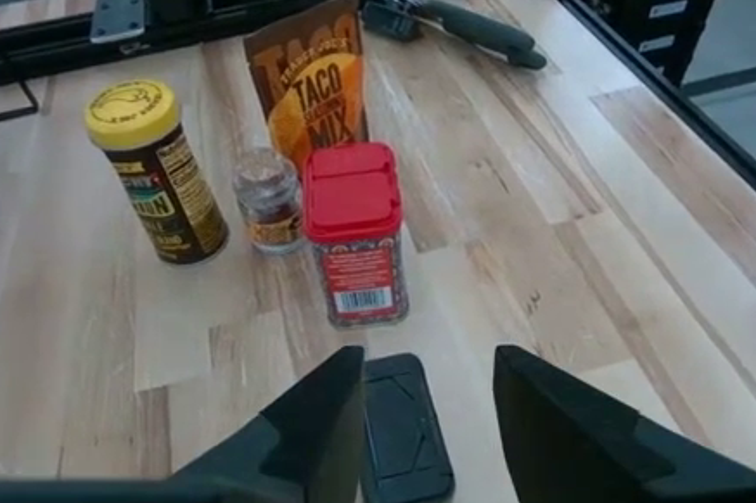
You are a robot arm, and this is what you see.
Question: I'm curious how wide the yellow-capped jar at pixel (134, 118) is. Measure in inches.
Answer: 1.6

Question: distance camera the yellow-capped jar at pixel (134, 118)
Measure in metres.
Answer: 0.286

